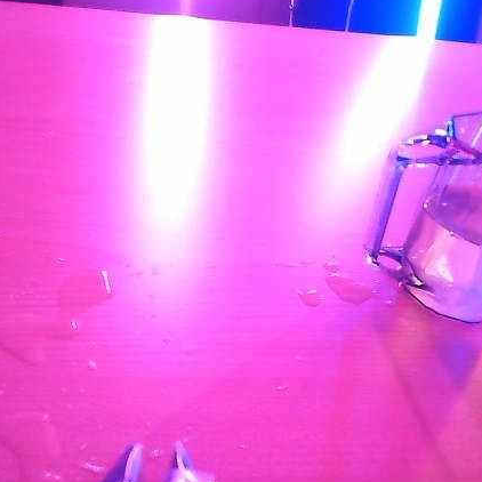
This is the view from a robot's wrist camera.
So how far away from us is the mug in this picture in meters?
0.271 m
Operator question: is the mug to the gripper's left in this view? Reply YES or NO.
NO
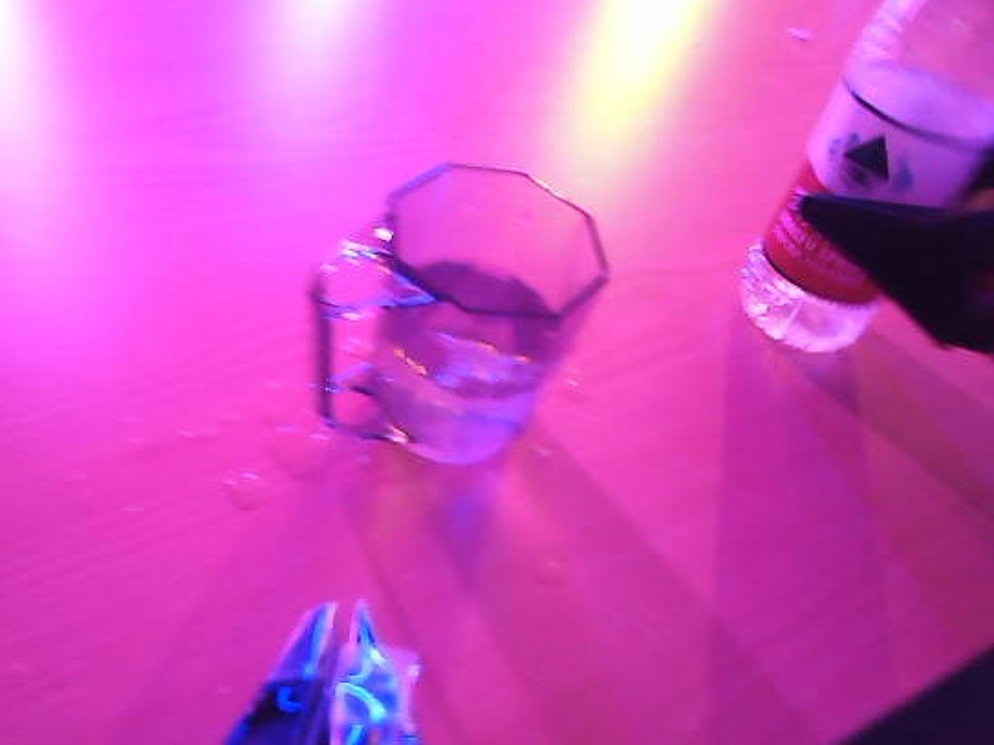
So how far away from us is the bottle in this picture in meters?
0.357 m
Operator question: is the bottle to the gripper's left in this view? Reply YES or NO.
NO
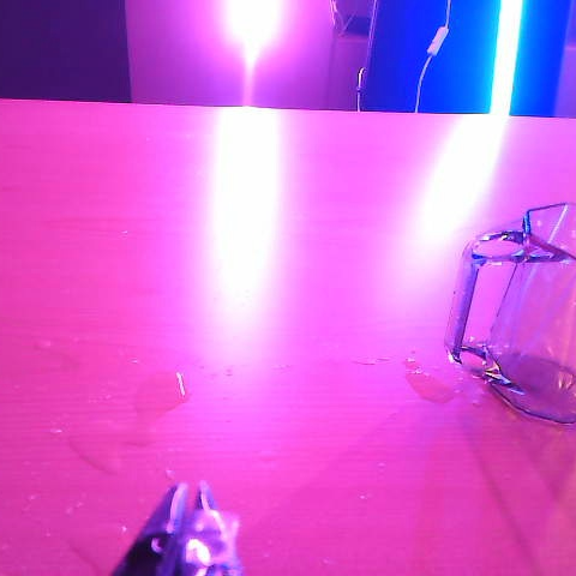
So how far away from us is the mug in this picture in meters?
0.284 m
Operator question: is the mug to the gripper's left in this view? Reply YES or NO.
NO
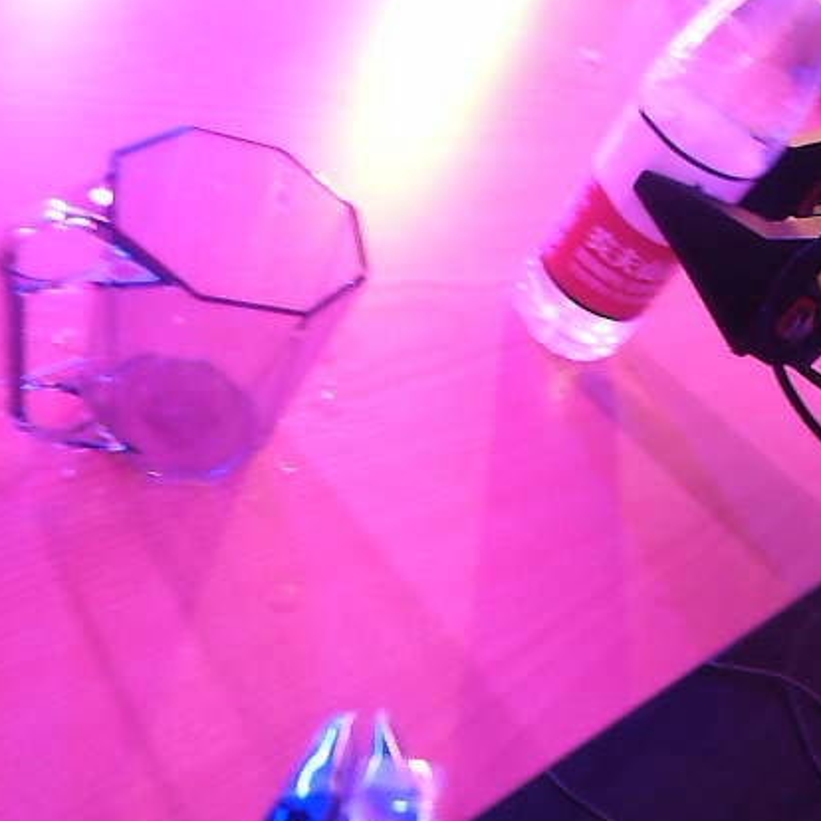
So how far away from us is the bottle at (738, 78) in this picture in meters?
0.368 m
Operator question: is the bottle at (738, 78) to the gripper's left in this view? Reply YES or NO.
NO
